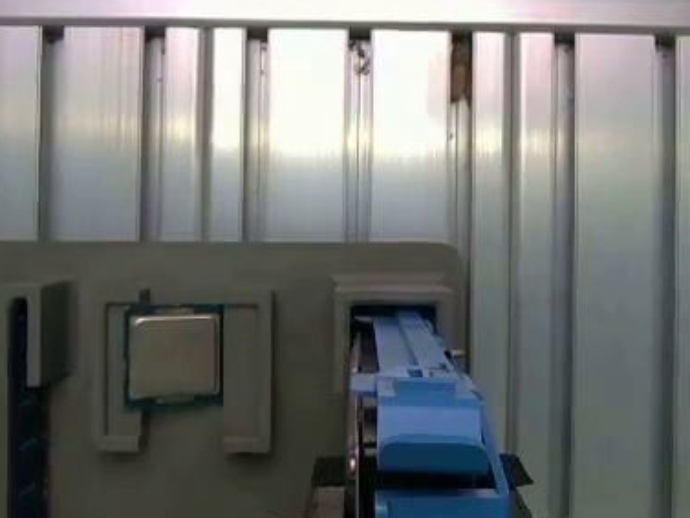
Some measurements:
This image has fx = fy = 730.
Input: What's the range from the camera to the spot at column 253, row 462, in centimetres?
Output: The range from the camera to the spot at column 253, row 462 is 27.7 centimetres.
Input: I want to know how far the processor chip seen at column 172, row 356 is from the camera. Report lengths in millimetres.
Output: The camera is separated from the processor chip seen at column 172, row 356 by 267 millimetres.
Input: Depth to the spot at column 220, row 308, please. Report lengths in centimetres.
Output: The camera sees the spot at column 220, row 308 at a depth of 27.1 centimetres.
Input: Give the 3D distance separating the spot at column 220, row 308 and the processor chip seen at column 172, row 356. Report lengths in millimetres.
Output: A string stretched from the spot at column 220, row 308 to the processor chip seen at column 172, row 356 would measure 24 millimetres.
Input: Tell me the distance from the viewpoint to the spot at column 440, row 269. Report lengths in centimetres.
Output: Relative to the camera, the spot at column 440, row 269 sits at a depth of 27.3 centimetres.
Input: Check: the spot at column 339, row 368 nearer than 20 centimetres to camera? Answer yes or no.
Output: No.
